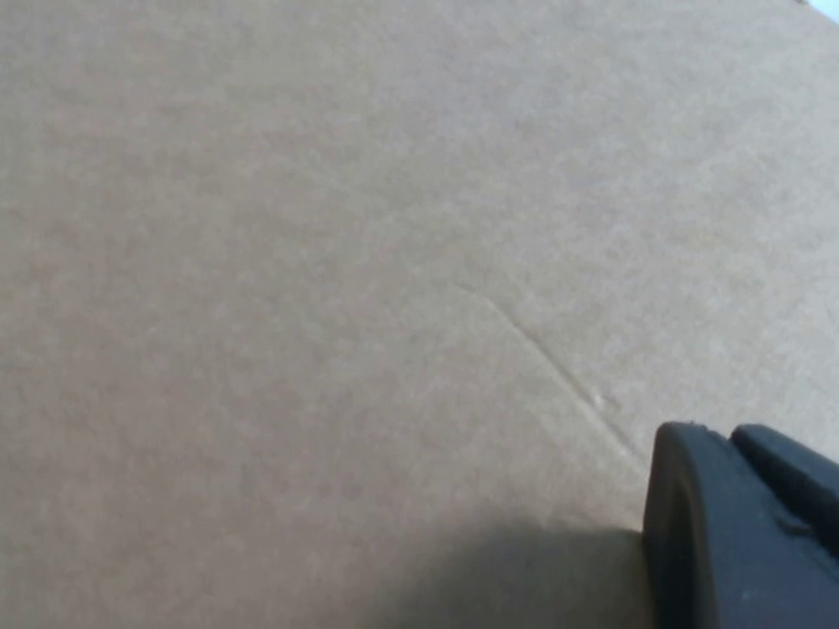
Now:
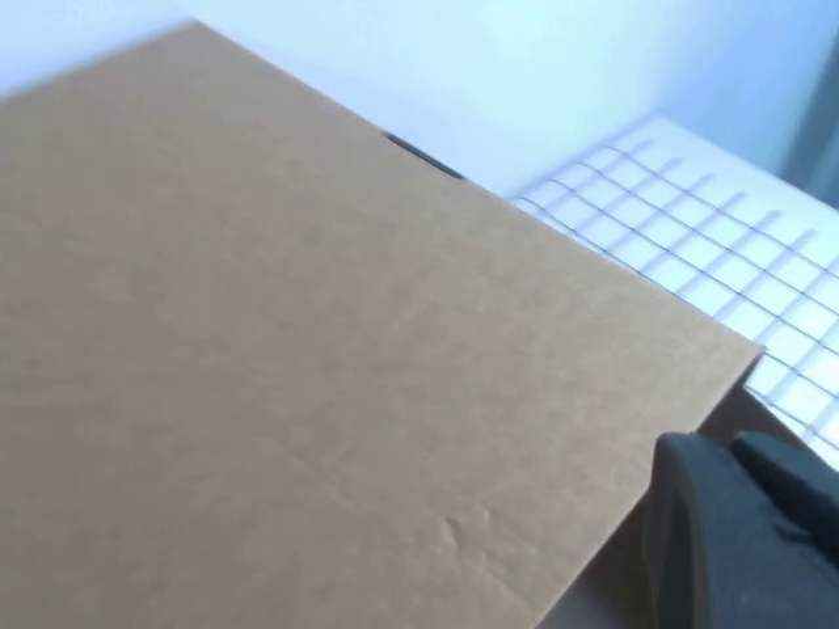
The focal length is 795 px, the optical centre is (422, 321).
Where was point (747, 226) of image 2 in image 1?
out of view
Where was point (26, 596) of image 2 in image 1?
[42, 565]
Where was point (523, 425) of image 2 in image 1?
out of view
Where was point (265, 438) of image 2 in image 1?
[510, 320]
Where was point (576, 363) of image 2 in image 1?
out of view
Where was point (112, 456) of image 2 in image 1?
[228, 305]
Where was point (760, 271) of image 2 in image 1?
out of view
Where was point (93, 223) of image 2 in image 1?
out of view
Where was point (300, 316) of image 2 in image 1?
[550, 127]
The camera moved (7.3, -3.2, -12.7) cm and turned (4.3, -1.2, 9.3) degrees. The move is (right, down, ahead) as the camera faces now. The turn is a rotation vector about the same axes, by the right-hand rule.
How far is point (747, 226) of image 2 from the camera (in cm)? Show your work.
Same point in image 1: out of view, so can't triangulate
Depth: about 91.2 cm
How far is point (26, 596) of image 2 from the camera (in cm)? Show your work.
Same point in image 1: (42, 565)
Lens distortion: small
Corrected for the turn = (42, 565) rotated by (-4.3, 1.2, -9.3) degrees = (101, 688)
Shift in y = 688 - 596 = 92 px
Pixels from centre = 688 - 321 = 367 px
Depth = (focal length * move down - pixels from centre * move ahead) / shift = (795 * (-3.2) - 367 * (-12.7)) / 92 = (-2544 - (-4660.9)) / 92 = 2116.9 / 92 = 23.0 cm
